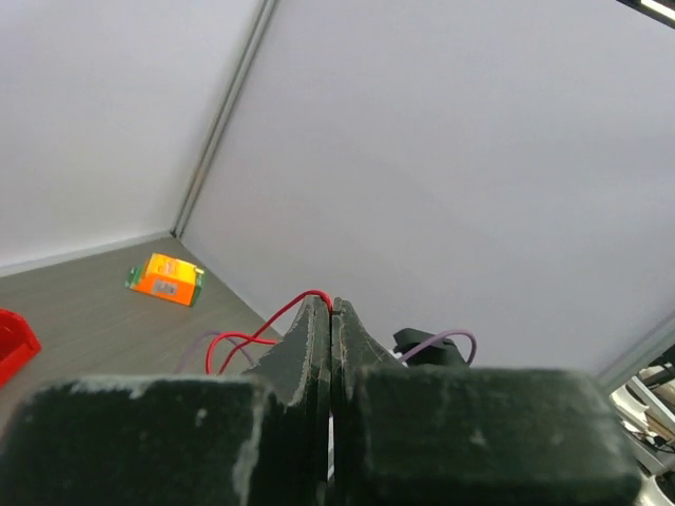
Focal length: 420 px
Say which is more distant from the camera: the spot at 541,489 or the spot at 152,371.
The spot at 152,371
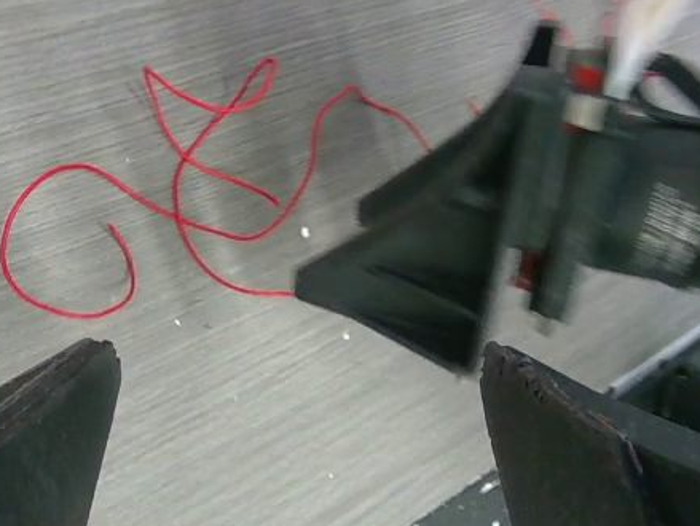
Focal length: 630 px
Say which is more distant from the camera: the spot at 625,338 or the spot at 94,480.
The spot at 625,338
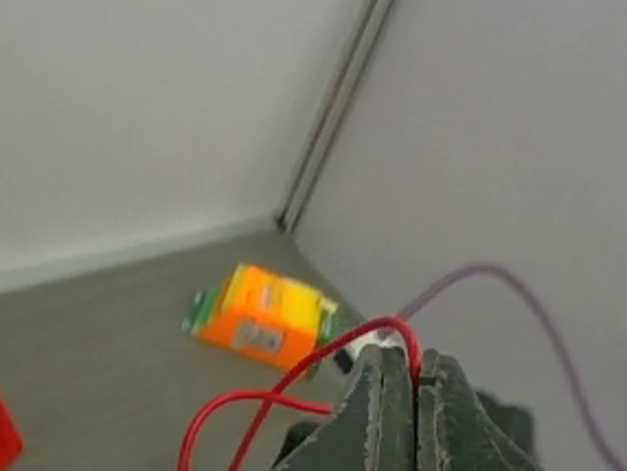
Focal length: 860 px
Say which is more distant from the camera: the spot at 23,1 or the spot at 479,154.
The spot at 479,154
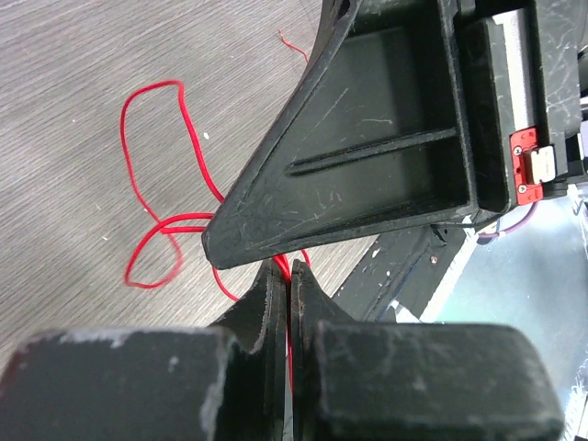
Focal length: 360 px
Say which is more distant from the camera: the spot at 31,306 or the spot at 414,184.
The spot at 31,306
